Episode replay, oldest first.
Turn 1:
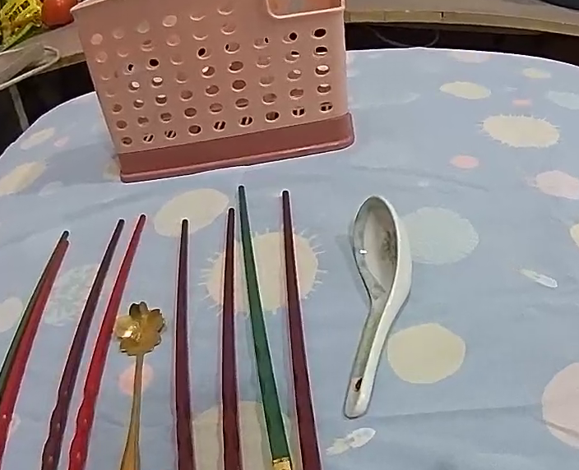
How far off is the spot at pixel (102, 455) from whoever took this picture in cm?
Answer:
20.3 cm
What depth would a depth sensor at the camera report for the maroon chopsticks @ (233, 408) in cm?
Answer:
20.8 cm
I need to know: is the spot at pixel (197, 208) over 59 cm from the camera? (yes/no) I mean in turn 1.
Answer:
no
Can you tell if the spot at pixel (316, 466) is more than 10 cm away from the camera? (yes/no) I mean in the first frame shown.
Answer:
yes
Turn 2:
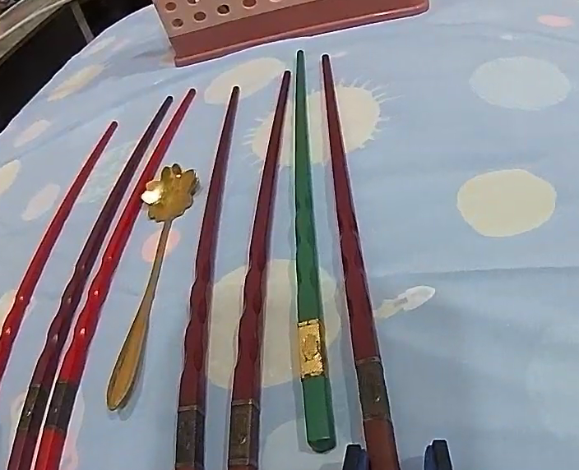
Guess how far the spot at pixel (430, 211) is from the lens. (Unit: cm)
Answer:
17.4 cm
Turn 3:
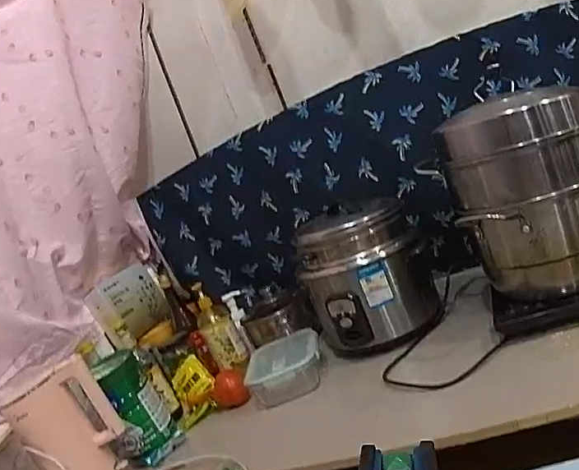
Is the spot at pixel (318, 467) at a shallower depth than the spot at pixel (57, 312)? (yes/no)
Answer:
yes
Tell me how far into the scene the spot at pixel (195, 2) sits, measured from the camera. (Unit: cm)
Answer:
129.5 cm
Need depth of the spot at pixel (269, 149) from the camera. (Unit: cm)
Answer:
120.6 cm
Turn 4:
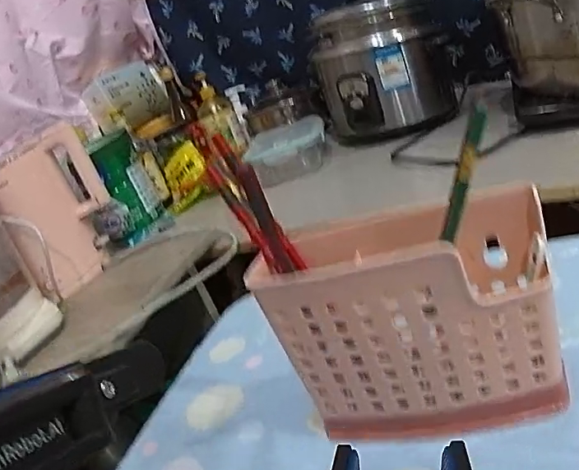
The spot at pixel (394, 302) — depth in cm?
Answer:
28.9 cm
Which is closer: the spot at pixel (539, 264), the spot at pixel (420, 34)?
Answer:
the spot at pixel (539, 264)
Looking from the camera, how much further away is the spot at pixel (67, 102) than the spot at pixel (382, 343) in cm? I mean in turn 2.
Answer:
26.0 cm
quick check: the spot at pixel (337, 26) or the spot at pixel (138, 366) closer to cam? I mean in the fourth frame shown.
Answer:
the spot at pixel (138, 366)
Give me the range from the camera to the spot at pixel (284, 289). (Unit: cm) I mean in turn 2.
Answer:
17.1 cm
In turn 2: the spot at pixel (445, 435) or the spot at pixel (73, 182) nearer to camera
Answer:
the spot at pixel (445, 435)
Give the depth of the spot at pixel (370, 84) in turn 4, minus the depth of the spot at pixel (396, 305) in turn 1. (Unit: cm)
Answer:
61.0 cm
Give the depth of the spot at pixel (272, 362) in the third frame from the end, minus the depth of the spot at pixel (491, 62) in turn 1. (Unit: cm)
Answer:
-35.2 cm
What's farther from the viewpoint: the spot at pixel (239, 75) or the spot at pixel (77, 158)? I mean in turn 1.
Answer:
the spot at pixel (77, 158)
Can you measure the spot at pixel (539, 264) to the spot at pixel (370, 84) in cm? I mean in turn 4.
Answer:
62.7 cm
